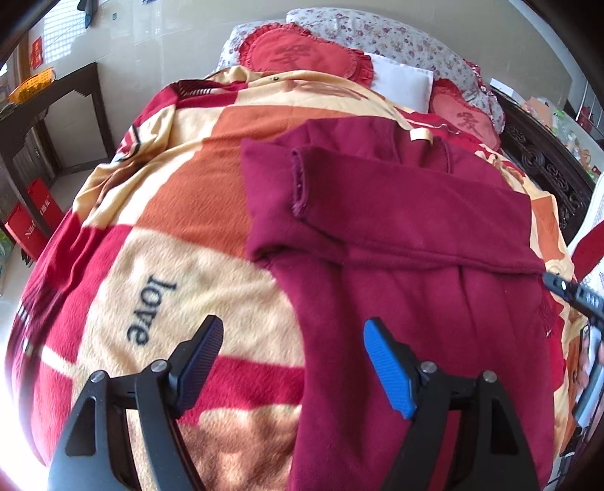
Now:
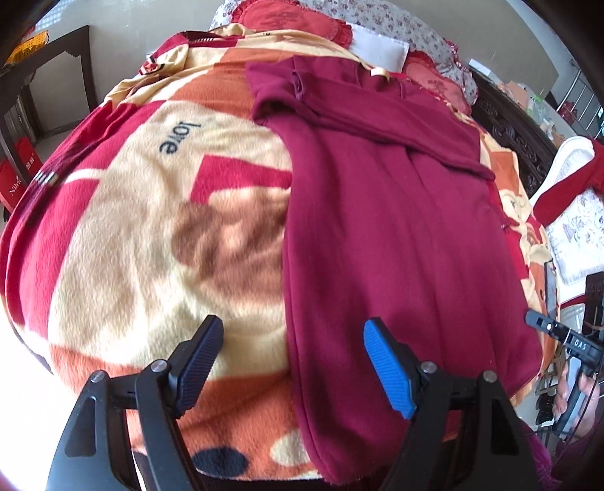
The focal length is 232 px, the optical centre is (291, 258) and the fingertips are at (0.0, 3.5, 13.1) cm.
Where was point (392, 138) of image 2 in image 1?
[443, 263]
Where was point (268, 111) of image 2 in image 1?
[271, 252]
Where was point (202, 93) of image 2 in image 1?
[178, 209]
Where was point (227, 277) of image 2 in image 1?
out of view
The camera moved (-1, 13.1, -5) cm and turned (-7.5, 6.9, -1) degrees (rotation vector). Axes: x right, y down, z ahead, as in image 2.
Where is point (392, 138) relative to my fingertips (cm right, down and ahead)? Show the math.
In image 1: (443, 263)
Lens distortion: too large to triangulate
Estimated depth ≈ 24.1 cm
Right of the camera ≈ 12.5 cm
Down from the camera ≈ -14.9 cm
From the fingertips = (right, down, depth) - fingertips = (12.5, -14.9, 24.1) - (0.0, 3.5, 13.1) = (12.5, -18.4, 11.0) cm
Would closing now pinch that exact spot? no
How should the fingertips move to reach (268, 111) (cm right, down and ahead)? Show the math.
In image 1: (271, 252)
Lens distortion: too large to triangulate
Estimated depth ≈ 21.3 cm
Right of the camera ≈ -2.4 cm
Down from the camera ≈ -15.8 cm
From the fingertips = (right, down, depth) - fingertips = (-2.4, -15.8, 21.3) - (0.0, 3.5, 13.1) = (-2.4, -19.3, 8.2) cm
Would closing now pinch that exact spot? no
